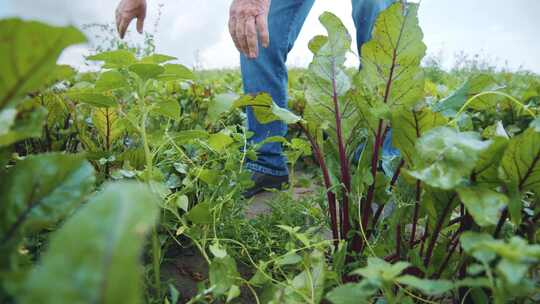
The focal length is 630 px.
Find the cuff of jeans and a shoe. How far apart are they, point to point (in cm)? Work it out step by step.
Cuff of jeans: pixel (266, 170), depth ≈ 232.7 cm
Shoe: pixel (265, 183), depth ≈ 232.4 cm
Offset across the image ≈ 4.8 cm
Depth offset = 232.7 - 232.4 = 0.3 cm
Total distance = √(offset across the image² + depth offset²) = √(4.8² + 0.3²) = 4.8 cm
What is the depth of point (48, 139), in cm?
178.0
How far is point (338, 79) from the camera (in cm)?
138.1
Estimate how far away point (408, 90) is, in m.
1.300
